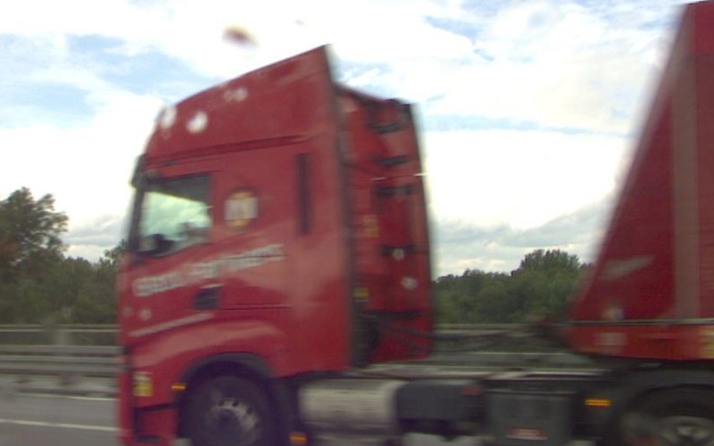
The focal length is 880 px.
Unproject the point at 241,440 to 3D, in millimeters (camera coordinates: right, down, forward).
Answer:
(-1122, 2045, 8412)

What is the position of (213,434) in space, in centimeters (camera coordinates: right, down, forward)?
(-138, 197, 831)

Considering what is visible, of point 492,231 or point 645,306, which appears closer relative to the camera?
point 645,306

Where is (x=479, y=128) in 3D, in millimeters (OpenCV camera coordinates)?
(1270, -959, 10066)

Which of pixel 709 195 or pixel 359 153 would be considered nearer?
pixel 709 195

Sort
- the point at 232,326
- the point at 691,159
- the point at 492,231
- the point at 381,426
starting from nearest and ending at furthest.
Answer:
1. the point at 691,159
2. the point at 381,426
3. the point at 232,326
4. the point at 492,231

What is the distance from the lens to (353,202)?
25.6 ft

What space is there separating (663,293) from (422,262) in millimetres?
2198

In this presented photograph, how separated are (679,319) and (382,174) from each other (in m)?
2.58

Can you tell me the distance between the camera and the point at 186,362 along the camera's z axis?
8258 mm

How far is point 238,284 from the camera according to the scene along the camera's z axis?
8141 mm

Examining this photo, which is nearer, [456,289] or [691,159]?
[691,159]

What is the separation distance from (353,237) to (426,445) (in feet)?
6.00

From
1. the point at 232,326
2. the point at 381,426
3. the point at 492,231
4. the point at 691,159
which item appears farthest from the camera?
the point at 492,231

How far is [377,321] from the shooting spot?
7.61 meters

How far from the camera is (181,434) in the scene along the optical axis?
26.8 feet

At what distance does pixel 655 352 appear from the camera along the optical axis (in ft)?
25.4

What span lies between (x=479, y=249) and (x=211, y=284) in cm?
319

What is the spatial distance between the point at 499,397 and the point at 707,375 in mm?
1557

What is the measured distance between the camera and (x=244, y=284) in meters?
8.11

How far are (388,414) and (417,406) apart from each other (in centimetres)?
26

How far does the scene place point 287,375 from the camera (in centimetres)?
889

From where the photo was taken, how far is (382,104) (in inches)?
308
